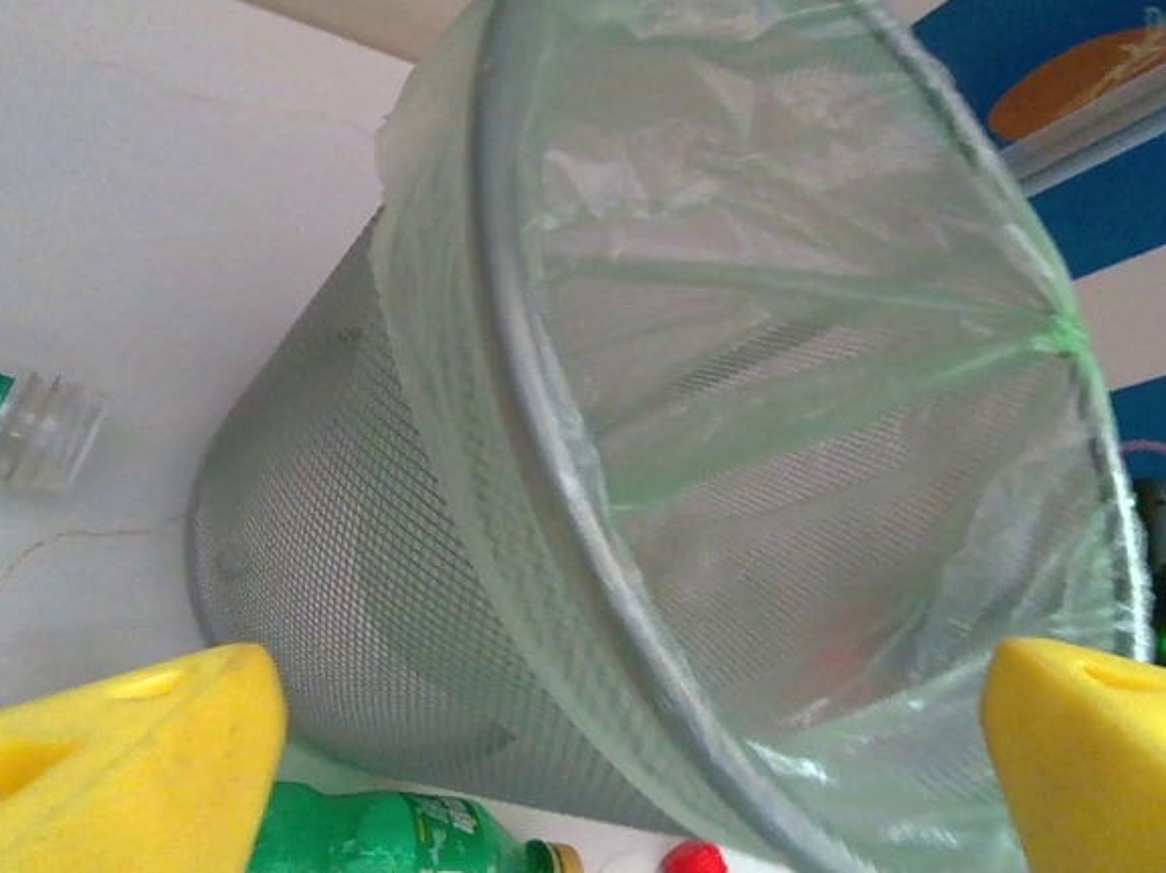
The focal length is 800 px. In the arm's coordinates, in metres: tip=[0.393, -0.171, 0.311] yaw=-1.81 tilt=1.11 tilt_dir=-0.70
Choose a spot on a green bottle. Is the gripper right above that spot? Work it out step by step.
Green bottle: at (314, 831)
Going straight down, the gripper lands at: (103, 769)
Gap right in the image ~ 0.064 m
Gap up in the image ~ -0.020 m
Image right, in the arm's axes = (cos(yaw), sin(yaw)) = (cos(-1.81), sin(-1.81)) = (-0.237, -0.972)
Image up, in the arm's axes = (-sin(yaw), cos(yaw)) = (0.972, -0.237)
Move = gap right * image right + gap up * image up = 0.064 * (-0.237, -0.972) + (-0.020) * (0.972, -0.237) = (-0.035, -0.057) m
New position = tip + move = (0.393, -0.171) + (-0.035, -0.057) = (0.358, -0.228) m
Distance to move = sqrt((-0.035)**2 + (-0.057)**2) = 0.067 m
Lined up (within 0.02 m)? 0.067 >= 0.02, so no
